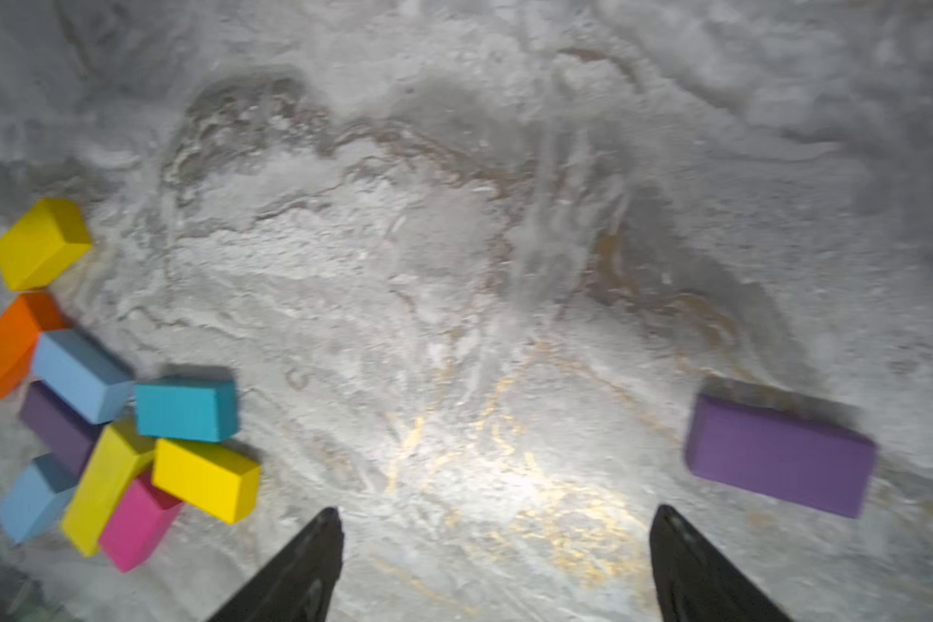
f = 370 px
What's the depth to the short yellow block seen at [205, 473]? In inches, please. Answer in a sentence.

The camera sees the short yellow block seen at [205, 473] at a depth of 8.3 inches.

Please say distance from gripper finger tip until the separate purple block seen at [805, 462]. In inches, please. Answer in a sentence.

The Euclidean distance from the gripper fingertips to the separate purple block seen at [805, 462] is 5.1 inches.

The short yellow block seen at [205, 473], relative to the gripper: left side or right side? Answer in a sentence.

The lateral correction needed for the short yellow block seen at [205, 473] is to the left.

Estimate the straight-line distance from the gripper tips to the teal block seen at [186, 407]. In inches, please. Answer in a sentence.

Right now, the teal block seen at [186, 407] is 8.3 inches from the gripper tips.

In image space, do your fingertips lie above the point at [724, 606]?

Yes.

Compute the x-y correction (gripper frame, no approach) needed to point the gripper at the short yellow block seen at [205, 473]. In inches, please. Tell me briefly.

Move 6.7 inches left and 3.1 inches down.

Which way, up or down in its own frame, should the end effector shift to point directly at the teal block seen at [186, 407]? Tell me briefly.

The gripper should go down.

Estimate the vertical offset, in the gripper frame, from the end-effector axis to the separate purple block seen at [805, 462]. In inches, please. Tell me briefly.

It's 0.9 inches down in the gripper's frame.

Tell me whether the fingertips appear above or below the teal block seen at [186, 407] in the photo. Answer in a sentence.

In the photo, the fingertips are below the teal block seen at [186, 407].

